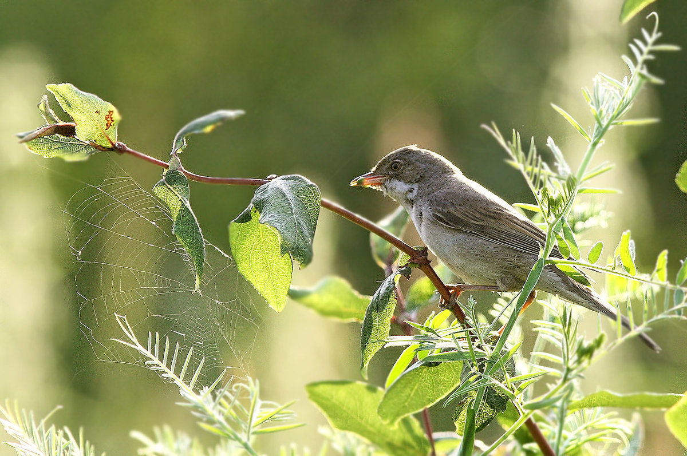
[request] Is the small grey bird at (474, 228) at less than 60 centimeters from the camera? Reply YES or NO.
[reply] YES.
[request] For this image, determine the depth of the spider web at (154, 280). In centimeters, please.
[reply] 32.3 centimeters.
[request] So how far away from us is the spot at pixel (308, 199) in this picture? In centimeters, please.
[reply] 17.6 centimeters.
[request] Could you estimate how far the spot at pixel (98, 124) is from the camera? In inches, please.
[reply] 7.3 inches.
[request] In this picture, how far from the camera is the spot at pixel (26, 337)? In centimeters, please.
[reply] 33.0 centimeters.
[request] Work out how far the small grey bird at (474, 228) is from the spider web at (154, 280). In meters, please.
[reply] 0.125 meters.
